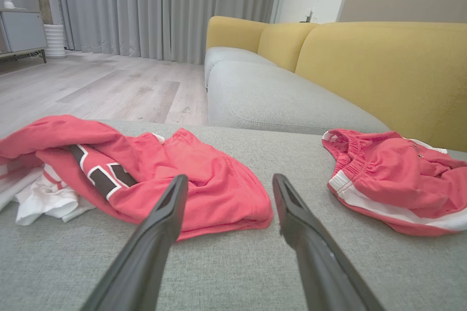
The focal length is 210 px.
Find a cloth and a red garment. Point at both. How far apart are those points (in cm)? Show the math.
Cloth: at (435, 195), depth ≈ 21.2 cm
Red garment: at (228, 202), depth ≈ 19.6 cm
Gap across the image ≈ 21.3 cm
Depth gap = 21.2 - 19.6 = 1.6 cm
Straight-line distance = √(gap across the image² + depth gap²) = √(21.3² + 1.6²) = 21.4 cm
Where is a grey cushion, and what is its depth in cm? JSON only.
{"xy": [29, 268], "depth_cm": 14.4}
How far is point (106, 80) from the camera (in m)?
1.92
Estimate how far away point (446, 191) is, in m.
0.26
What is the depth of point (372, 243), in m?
0.20
